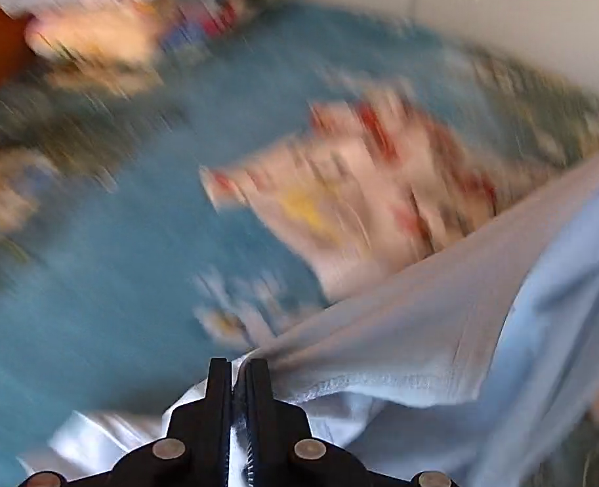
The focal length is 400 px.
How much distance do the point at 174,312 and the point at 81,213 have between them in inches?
7.49

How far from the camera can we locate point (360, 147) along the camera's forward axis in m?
0.39

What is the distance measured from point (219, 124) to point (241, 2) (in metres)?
0.59

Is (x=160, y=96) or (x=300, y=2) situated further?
(x=300, y=2)

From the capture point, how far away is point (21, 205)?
0.42 m

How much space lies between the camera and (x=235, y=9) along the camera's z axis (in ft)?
3.02

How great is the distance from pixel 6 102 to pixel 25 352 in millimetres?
599

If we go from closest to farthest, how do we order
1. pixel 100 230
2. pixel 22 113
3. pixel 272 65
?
pixel 100 230, pixel 22 113, pixel 272 65

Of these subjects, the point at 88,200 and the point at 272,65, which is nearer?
the point at 88,200

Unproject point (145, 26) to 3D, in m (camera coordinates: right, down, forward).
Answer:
(-0.281, -0.431, 0.660)

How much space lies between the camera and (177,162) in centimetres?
49.8

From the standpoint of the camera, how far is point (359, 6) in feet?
4.21

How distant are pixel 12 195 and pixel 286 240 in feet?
1.22

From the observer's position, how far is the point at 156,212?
42.8 centimetres

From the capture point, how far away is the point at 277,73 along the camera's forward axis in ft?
2.38

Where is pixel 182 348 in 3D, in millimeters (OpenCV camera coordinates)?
(-96, 88, 316)

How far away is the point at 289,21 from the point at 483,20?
74.2 cm

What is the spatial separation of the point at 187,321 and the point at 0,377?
0.594 ft

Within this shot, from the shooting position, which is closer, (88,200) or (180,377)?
(180,377)

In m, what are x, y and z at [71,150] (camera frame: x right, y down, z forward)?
(-0.328, -0.141, 0.507)

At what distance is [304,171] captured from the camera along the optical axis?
41.6 cm

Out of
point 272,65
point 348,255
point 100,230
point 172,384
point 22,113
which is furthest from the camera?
point 272,65

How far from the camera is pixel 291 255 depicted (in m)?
0.40
